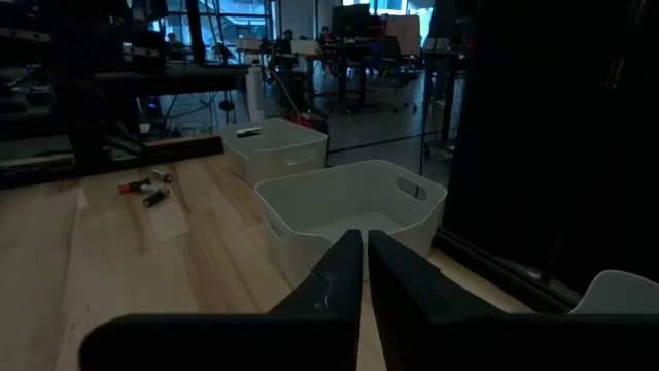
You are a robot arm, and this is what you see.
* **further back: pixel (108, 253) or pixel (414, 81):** Pixel (414, 81)
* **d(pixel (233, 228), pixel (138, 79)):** 652 millimetres
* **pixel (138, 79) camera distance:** 866 millimetres
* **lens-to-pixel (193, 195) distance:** 547 millimetres
